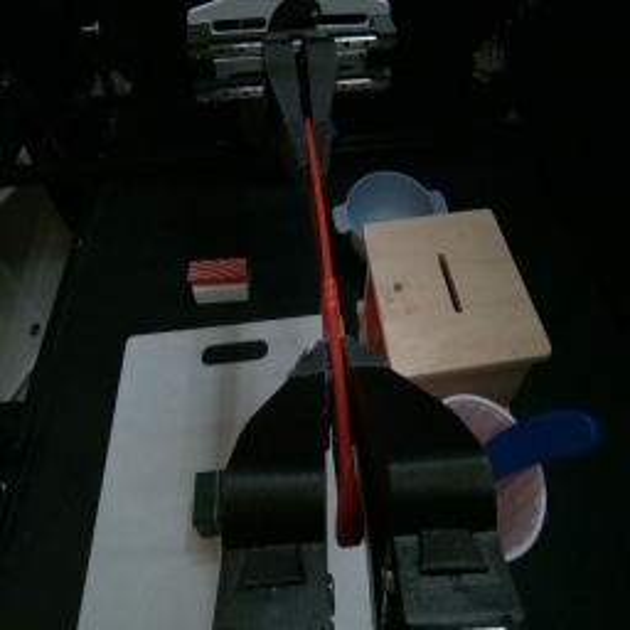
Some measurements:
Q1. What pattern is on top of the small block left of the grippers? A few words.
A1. Red and white stripes

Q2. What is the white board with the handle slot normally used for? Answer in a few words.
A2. Cutting food on

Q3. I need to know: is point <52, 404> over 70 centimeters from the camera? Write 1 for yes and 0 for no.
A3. 0

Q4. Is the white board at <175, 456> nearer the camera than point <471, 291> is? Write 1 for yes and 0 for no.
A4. 0

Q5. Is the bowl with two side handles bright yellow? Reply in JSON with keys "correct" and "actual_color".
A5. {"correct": false, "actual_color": "light blue"}

